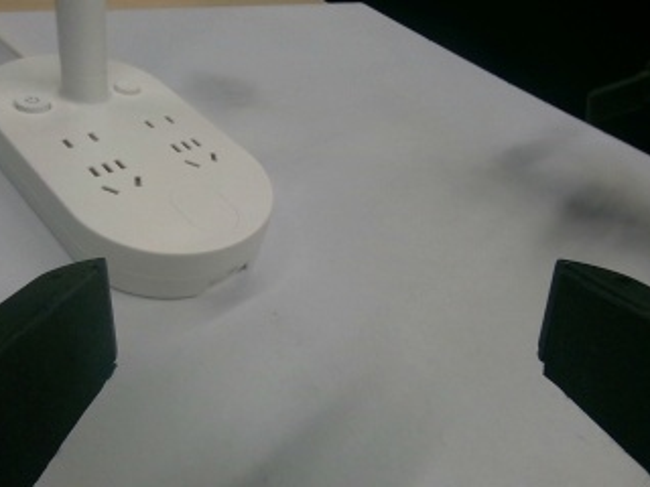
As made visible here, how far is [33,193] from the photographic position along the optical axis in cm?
18.8

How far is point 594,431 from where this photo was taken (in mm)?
213

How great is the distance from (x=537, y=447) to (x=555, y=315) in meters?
0.142

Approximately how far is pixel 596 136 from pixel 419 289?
15.35 inches

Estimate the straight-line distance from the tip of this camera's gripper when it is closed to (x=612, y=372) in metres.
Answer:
0.062

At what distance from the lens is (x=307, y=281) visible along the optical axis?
0.225 meters

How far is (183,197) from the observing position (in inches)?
7.63

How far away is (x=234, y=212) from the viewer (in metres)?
0.198

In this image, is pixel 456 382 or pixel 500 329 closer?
pixel 456 382

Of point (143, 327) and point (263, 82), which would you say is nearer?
point (143, 327)

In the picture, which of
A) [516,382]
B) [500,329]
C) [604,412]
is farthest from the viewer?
[500,329]

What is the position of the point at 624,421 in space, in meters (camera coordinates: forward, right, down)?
(0.076, 0.048, 0.029)

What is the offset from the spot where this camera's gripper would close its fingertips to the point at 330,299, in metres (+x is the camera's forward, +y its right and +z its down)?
(0.107, 0.002, 0.020)

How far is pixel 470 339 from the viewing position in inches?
9.12

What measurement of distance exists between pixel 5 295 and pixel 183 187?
0.085m

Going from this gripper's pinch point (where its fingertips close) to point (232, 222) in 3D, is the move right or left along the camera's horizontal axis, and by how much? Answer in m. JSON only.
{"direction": "left", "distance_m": 0.041}

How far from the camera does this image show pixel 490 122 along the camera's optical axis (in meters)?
0.452

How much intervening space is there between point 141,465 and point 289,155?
213 millimetres

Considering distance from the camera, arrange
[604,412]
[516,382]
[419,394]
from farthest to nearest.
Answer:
[516,382] > [419,394] > [604,412]

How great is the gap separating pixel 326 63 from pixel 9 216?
0.328 meters

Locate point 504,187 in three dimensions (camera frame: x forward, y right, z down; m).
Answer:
(0.364, 0.142, -0.045)

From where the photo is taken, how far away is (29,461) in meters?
0.060

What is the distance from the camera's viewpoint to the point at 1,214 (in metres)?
0.191

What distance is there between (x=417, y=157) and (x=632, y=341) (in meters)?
0.296

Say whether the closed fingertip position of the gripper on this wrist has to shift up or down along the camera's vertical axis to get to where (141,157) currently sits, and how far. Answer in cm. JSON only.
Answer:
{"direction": "up", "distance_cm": 4.9}

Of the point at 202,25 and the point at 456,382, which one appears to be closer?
the point at 456,382

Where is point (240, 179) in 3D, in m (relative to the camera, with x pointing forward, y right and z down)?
(0.217, -0.042, -0.032)
